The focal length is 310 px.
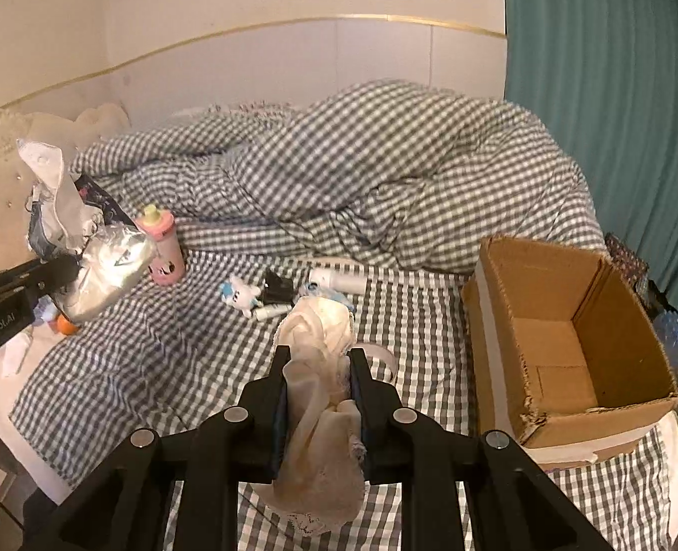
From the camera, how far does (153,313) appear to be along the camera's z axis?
485 millimetres

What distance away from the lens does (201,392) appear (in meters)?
0.369

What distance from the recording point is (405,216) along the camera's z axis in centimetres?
51.7

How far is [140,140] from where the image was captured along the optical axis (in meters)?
0.547

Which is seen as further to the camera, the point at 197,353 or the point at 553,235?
the point at 553,235

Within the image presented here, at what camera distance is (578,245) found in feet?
1.540

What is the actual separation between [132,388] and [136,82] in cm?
171.9

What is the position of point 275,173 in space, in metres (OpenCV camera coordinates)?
(-0.112, -0.182, 0.526)

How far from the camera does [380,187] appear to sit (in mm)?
522

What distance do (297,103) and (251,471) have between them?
1.431m

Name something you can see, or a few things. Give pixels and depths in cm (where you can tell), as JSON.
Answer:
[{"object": "open brown cardboard box", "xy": [621, 321]}, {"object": "pale yellow cap", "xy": [151, 212], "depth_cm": 49.0}, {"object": "grey-and-white checked sheet", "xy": [129, 366], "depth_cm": 38.9}, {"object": "white tube", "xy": [340, 281], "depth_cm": 51.8}, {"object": "teal curtain", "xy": [611, 90]}, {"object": "crumpled cream lace cloth", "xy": [320, 391]}]

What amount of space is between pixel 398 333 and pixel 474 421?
0.181 meters

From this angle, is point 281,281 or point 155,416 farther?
point 281,281

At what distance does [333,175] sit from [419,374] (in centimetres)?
35.4

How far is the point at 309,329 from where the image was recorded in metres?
0.119

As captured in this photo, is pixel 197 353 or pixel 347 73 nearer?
pixel 197 353

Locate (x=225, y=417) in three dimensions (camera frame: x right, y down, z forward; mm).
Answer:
(-28, 36, 69)

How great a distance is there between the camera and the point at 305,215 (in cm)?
59.0
